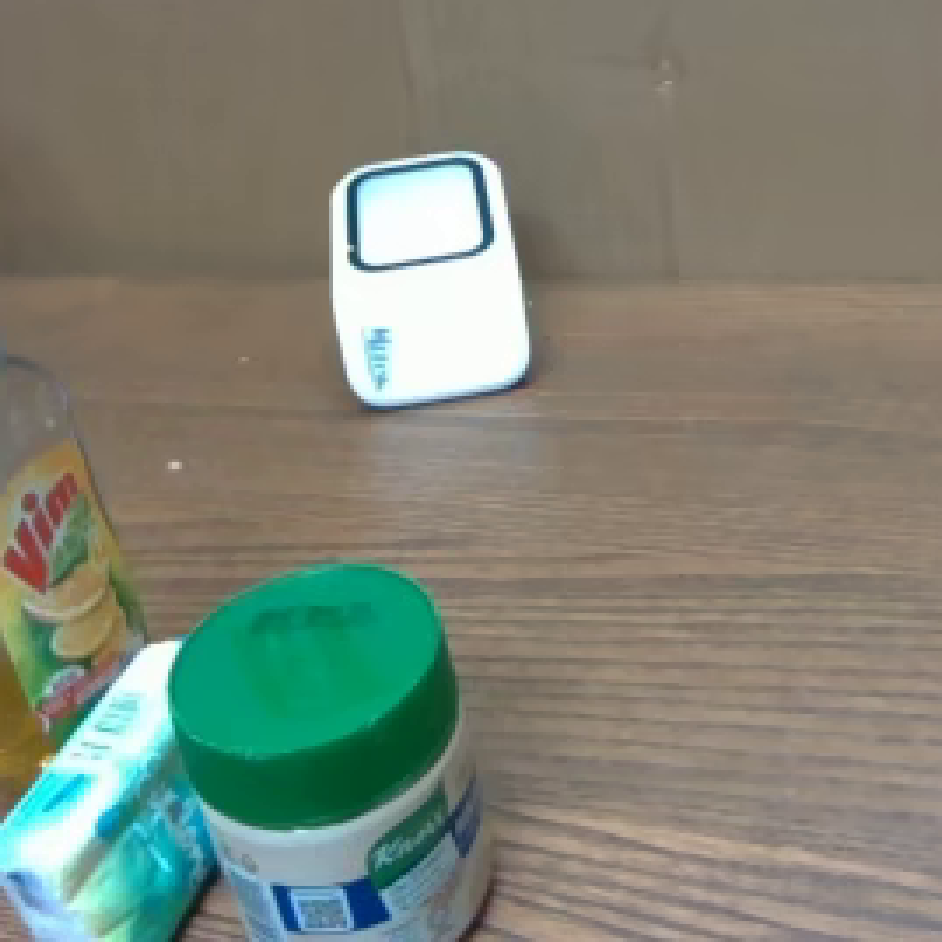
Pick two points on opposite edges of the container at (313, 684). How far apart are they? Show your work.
Physical span ≈ 6.0 cm
Opposite edges: (206, 808), (467, 742)
Span in pixels = √((467 − 206)² + (808 − 742)²) = 269 px
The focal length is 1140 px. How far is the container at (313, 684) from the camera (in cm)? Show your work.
Distance = focal length × physical span ÷ span in pixels = 1140 × 6.0 ÷ 269 = 25.4 cm
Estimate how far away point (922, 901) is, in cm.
28.1
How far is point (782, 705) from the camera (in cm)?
34.7
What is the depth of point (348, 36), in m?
0.659
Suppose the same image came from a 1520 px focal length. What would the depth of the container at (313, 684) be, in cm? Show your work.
Distance = focal length × physical span ÷ span in pixels = 1520 × 6.0 ÷ 269 = 33.9 cm
